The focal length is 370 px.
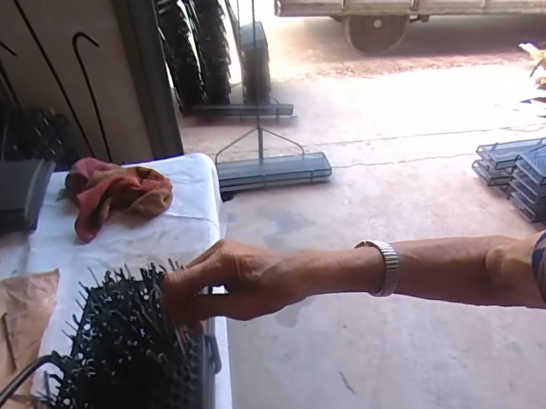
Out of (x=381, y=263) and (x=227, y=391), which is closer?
(x=381, y=263)

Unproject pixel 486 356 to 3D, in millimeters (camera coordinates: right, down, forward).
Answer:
(647, 460, 1118)

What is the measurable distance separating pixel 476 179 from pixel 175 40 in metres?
2.17

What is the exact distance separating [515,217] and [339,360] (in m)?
1.12

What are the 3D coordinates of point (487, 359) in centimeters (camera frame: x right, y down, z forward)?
(64.5, 46.7, 111.2)

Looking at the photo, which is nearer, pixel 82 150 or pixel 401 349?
pixel 401 349

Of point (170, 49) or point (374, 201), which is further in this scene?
point (170, 49)

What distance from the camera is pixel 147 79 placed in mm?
1416

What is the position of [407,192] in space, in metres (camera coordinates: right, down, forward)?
(0.647, -0.058, 1.779)

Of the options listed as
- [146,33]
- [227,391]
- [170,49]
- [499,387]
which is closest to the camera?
[227,391]

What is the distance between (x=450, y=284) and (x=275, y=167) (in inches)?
59.33

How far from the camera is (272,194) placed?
5.763 feet

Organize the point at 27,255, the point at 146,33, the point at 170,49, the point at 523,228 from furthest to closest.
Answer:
the point at 170,49 → the point at 523,228 → the point at 146,33 → the point at 27,255

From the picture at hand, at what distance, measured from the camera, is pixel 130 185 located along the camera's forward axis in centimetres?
69.2

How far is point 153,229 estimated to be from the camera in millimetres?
666

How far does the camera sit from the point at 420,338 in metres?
1.17

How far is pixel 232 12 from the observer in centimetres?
257.0

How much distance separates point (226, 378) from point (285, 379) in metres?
0.71

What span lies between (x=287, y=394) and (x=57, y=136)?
3.837 ft

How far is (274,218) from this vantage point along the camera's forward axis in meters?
1.68

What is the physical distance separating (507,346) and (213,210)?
1014 millimetres

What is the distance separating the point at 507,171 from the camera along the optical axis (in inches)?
65.38

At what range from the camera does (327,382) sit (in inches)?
41.91
